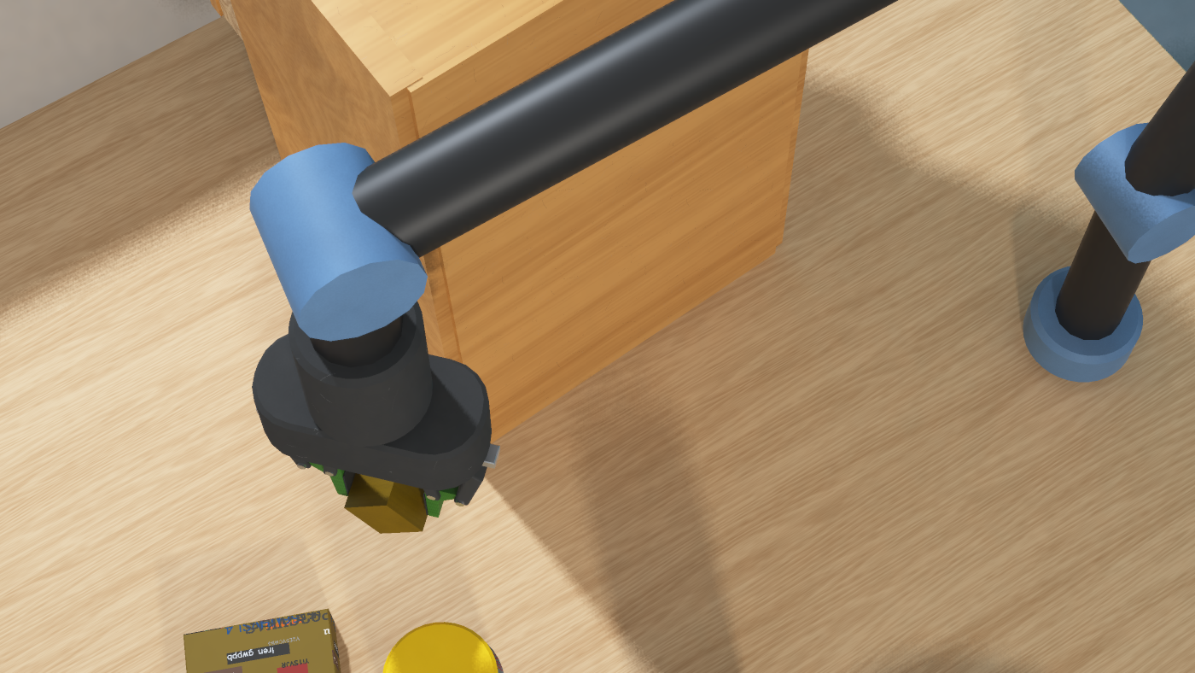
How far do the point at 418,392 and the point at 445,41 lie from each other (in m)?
0.161

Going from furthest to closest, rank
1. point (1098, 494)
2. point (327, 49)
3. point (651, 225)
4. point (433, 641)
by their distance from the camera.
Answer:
point (1098, 494)
point (651, 225)
point (433, 641)
point (327, 49)

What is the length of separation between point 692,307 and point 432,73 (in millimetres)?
442

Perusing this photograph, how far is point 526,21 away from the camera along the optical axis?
0.868m

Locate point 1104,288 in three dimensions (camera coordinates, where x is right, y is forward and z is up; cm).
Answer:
(30.9, 114.9, 2.9)

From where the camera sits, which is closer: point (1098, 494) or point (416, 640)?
point (416, 640)

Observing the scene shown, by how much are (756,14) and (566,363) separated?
1.619 feet

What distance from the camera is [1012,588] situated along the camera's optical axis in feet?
3.850

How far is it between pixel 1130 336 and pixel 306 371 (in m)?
0.608

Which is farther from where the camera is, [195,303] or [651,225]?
[195,303]

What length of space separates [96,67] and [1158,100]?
75.4 centimetres

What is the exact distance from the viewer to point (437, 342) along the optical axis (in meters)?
1.086

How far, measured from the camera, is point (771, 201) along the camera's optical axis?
1210 mm

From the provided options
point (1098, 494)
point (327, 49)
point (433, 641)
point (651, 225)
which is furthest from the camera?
point (1098, 494)

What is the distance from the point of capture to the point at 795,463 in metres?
1.214

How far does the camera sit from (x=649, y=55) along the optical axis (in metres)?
0.739

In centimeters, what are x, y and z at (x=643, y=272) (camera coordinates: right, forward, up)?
(2.8, 116.8, 4.0)

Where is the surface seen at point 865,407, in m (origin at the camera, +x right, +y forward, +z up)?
(0.175, 1.230, -0.046)

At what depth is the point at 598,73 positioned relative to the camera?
74.2cm

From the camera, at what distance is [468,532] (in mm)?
1197

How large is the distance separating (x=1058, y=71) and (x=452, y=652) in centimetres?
63.2

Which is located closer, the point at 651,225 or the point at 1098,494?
the point at 651,225

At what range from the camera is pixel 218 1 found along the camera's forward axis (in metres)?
1.221
